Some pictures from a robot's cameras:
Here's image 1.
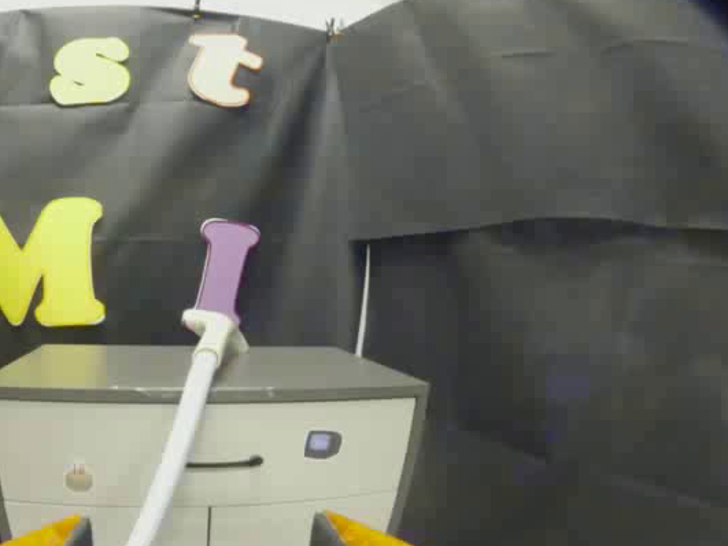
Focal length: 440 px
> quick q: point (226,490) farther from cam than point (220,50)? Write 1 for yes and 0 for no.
0
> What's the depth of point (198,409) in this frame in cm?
36.3 cm
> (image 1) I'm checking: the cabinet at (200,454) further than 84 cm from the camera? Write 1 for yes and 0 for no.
0
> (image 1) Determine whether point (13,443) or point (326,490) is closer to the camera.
Point (13,443)
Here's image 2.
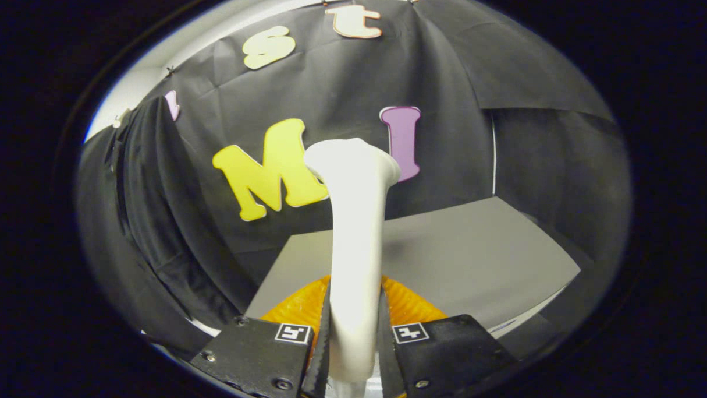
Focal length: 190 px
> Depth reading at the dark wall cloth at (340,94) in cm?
47.4 cm
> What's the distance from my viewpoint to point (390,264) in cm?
25.0 cm
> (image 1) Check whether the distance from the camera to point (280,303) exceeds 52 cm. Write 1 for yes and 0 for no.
1
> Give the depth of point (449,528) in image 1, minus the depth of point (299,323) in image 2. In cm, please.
67.4 cm
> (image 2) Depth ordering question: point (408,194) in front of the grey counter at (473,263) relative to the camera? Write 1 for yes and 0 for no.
0
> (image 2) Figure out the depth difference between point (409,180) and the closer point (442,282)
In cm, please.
40.8 cm
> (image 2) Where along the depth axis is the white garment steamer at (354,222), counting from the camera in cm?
13.3 cm
